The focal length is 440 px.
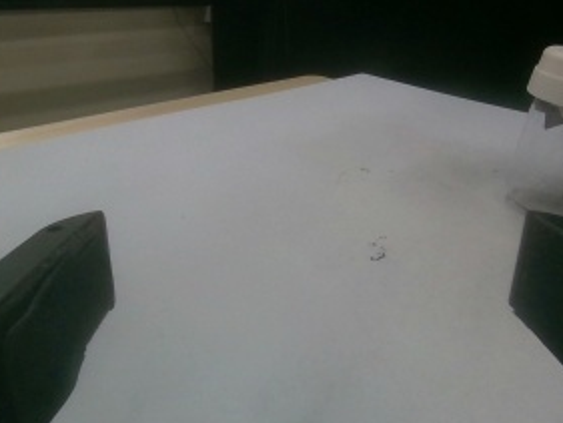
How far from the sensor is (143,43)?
5.333 ft

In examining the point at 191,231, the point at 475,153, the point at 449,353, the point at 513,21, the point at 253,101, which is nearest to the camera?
the point at 449,353

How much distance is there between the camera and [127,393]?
176 millimetres

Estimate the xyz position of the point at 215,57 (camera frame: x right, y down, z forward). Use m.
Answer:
(-0.244, -0.568, 1.579)

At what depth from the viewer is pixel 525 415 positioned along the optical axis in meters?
0.182

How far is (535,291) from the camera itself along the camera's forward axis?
8.5 cm

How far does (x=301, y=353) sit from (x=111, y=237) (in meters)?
0.144

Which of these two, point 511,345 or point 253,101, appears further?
point 253,101

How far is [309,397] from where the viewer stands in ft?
0.596

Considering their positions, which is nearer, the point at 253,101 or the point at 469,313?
the point at 469,313

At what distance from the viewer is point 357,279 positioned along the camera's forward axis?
0.828ft

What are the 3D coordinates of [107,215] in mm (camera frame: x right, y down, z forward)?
(-119, 3, 292)

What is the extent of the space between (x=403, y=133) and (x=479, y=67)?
407 mm

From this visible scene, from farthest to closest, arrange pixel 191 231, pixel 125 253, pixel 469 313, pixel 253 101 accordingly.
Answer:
pixel 253 101 → pixel 191 231 → pixel 125 253 → pixel 469 313

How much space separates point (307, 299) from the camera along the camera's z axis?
0.234m

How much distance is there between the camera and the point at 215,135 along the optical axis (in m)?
0.436

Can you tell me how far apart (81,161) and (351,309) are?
263mm

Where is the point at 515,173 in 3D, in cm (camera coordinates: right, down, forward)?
(18.0, -2.9, 33.9)

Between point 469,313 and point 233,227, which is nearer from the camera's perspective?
point 469,313

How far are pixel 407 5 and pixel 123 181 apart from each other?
75.0 cm

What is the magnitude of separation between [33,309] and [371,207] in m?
0.285

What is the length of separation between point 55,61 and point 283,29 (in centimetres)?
77.7

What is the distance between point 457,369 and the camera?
200mm
